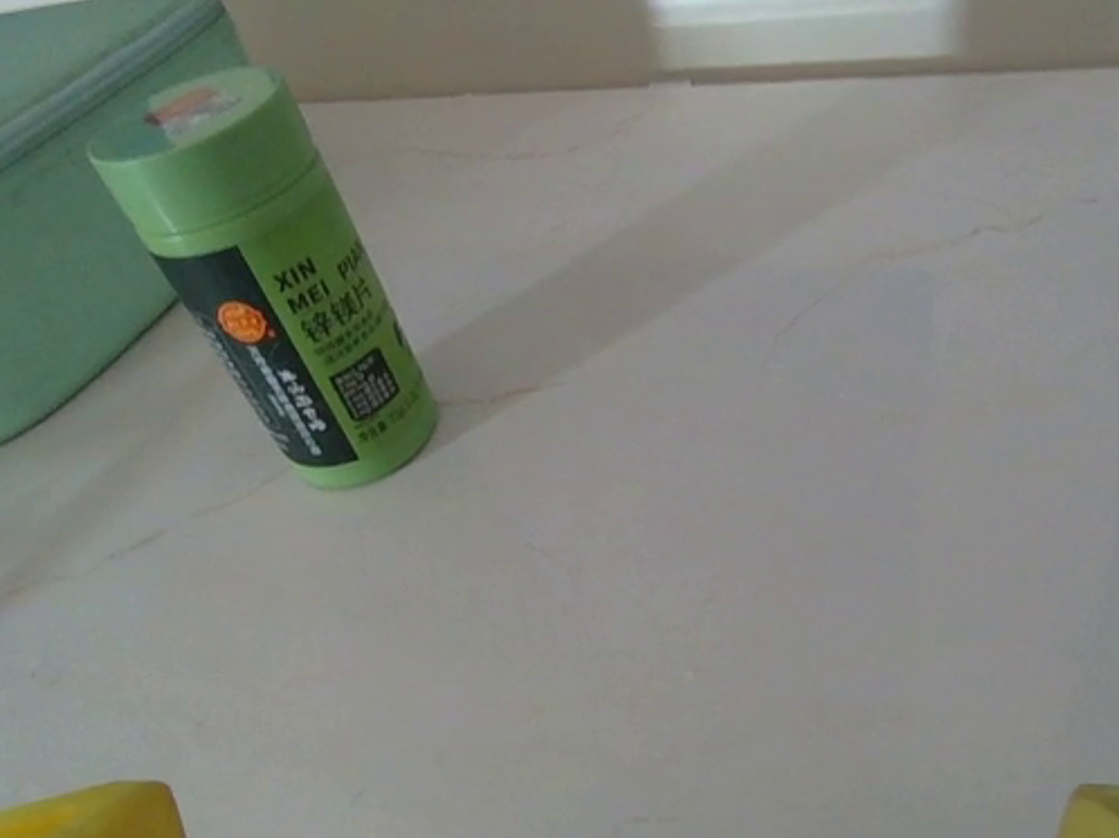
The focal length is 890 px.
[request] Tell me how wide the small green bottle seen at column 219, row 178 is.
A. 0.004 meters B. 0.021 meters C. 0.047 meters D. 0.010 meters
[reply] C
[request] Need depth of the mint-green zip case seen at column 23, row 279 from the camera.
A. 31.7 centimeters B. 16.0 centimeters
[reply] A
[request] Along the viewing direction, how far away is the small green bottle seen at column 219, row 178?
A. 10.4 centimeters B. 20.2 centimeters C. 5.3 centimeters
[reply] B
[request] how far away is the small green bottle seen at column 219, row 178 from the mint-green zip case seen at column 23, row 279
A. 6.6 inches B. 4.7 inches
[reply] A
